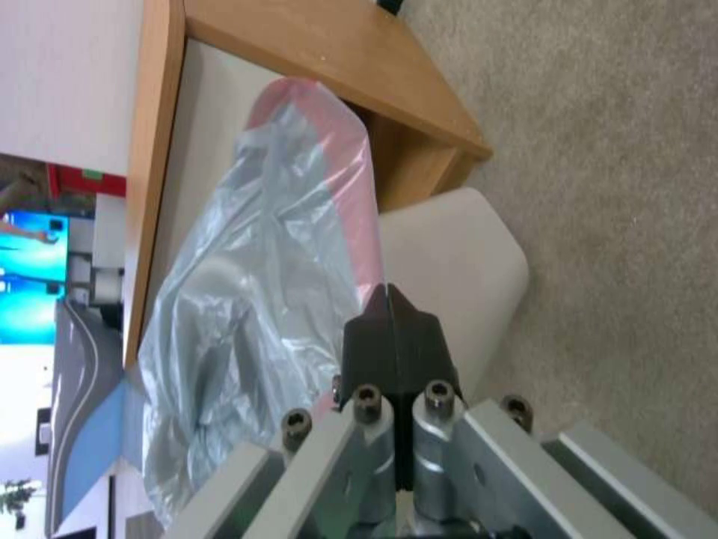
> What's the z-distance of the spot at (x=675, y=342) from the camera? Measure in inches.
About 14.4 in from the camera.
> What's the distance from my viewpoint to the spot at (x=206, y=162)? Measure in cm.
38.8 cm or so.
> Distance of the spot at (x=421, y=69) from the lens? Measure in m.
About 0.589 m from the camera.
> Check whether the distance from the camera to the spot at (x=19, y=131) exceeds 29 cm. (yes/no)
yes
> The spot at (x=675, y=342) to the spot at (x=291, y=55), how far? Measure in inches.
Best guess: 17.5 in.
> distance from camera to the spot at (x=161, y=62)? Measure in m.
Approximately 0.309 m.
